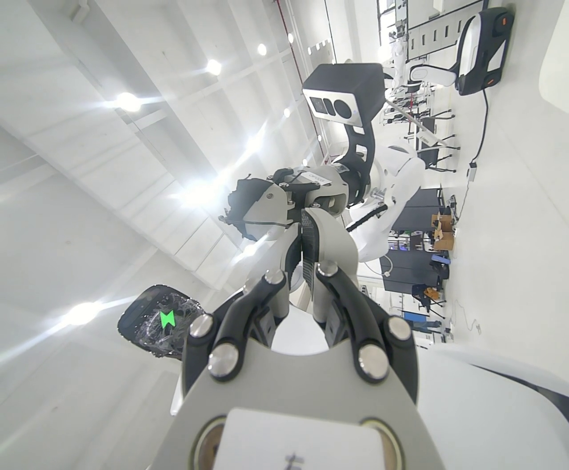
| dist the strap at (262, 222) to point (218, 52) (metres) | 6.54 |
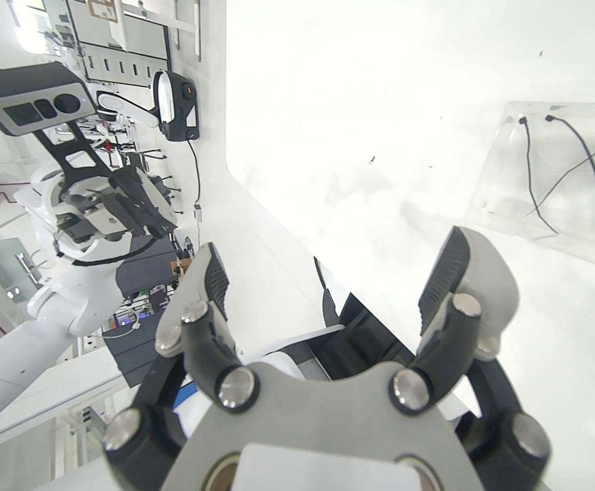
| dist point (565, 261) to the white table at (365, 74) (metres) | 0.28 |
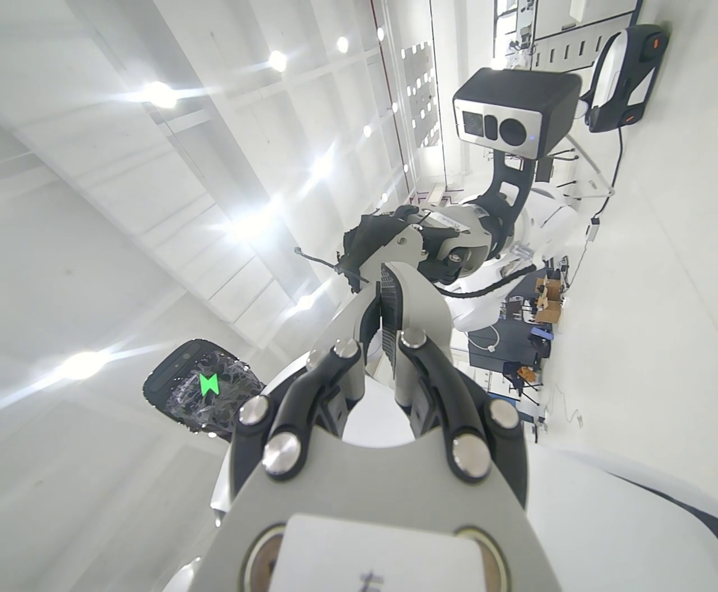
| dist point (675, 226) to point (293, 95) (metres) | 5.99 |
